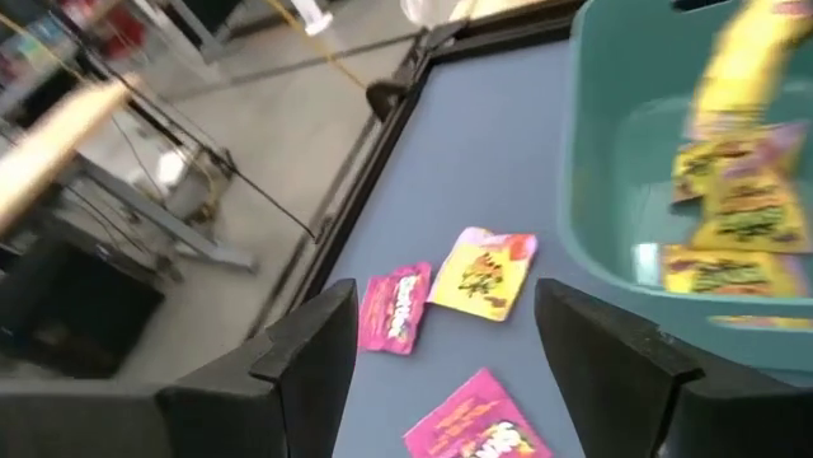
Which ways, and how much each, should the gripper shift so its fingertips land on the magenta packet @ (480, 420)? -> 3.9 centimeters right, 16.3 centimeters down, 12.6 centimeters forward.
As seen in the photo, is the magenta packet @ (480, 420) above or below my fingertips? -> Below.
